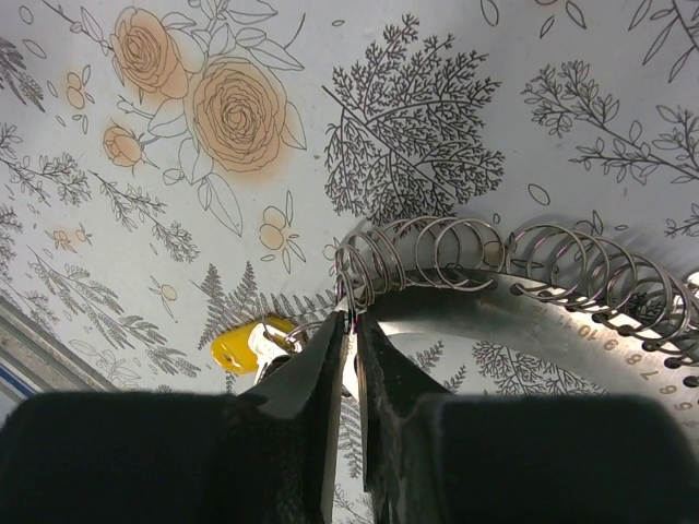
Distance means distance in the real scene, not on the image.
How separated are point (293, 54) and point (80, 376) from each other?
0.748 ft

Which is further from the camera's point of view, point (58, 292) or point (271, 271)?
point (58, 292)

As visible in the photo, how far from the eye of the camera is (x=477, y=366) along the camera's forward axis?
0.509 ft

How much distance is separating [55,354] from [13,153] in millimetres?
121

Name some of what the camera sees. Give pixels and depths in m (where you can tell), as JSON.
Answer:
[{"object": "keyring", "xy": [459, 257]}, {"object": "yellow key", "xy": [243, 347], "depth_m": 0.188}]

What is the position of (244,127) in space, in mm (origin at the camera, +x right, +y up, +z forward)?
(-38, 49, 148)

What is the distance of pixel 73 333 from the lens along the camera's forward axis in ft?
0.775

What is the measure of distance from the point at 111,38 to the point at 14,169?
0.093 meters

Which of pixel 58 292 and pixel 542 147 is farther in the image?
pixel 58 292

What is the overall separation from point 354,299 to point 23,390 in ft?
0.854

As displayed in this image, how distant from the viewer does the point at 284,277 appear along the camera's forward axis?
169 millimetres

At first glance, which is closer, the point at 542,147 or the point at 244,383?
the point at 542,147

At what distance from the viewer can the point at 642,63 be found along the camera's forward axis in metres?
0.104

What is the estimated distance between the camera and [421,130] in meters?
0.128

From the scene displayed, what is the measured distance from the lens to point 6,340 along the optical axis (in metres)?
0.264

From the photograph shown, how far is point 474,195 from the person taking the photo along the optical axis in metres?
0.131

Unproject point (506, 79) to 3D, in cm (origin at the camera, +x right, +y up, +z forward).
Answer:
(4.1, 5.1, 11.5)

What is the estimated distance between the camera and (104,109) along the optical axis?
0.545ft
